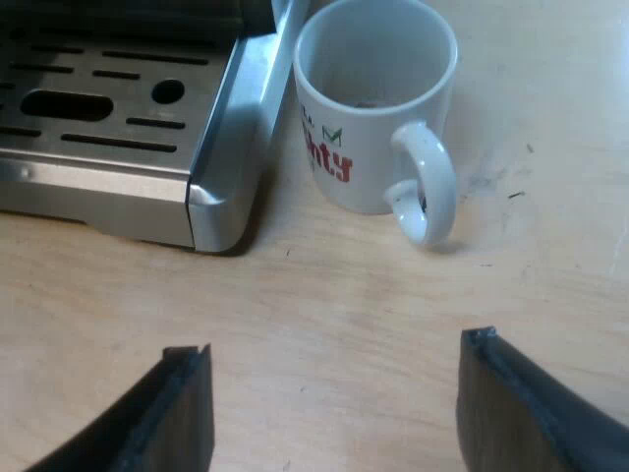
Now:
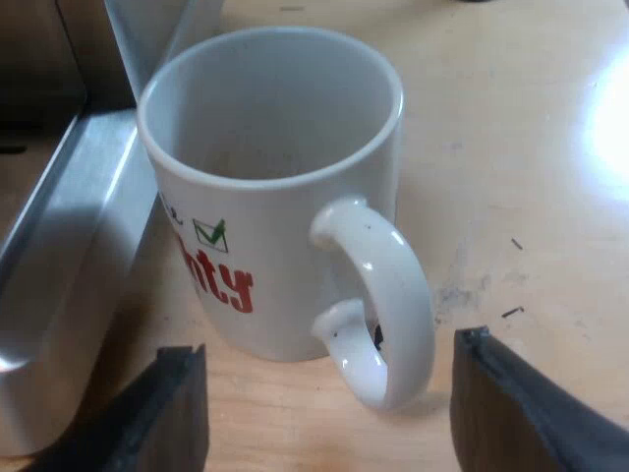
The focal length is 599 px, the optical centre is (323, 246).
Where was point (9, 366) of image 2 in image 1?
[214, 201]
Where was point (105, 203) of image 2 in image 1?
[260, 104]
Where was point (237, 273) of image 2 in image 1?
[343, 159]
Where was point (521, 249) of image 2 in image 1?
[532, 152]
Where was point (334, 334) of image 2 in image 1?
[397, 200]
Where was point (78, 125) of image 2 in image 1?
[239, 46]
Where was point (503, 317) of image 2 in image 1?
[509, 197]
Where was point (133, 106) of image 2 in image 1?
[273, 32]
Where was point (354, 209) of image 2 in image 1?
[418, 129]
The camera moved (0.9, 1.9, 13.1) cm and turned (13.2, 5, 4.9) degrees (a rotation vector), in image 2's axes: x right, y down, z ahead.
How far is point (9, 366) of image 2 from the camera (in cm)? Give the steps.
Same point in image 1: (214, 201)
Lens distortion: small
Without the rotation = (214, 201) rotated by (-13.2, -5, -4.9) degrees = (160, 352)
Disparity in x = 160 − 9 = 151 px
Pixels from centre = 160 − 323 = -163 px
Depth = (focal length × move right − pixels from centre × move ahead) ÷ disparity = (599 × 0.9 − (-163) × 13.1) ÷ 151 = (539.1 − (-2135.3)) ÷ 151 = 2674.4 ÷ 151 = 17.7 cm
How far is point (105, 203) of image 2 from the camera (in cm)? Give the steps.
Same point in image 1: (260, 104)
Lens distortion: small
Without the rotation = (260, 104) rotated by (-13.2, -5, -4.9) degrees = (203, 252)
Disparity in x = 203 − 105 = 98 px
Pixels from centre = 203 − 323 = -120 px
Depth = (focal length × move right − pixels from centre × move ahead) ÷ disparity = (599 × 0.9 − (-120) × 13.1) ÷ 98 = (539.1 − (-1572)) ÷ 98 = 2111.1 ÷ 98 = 21.5 cm
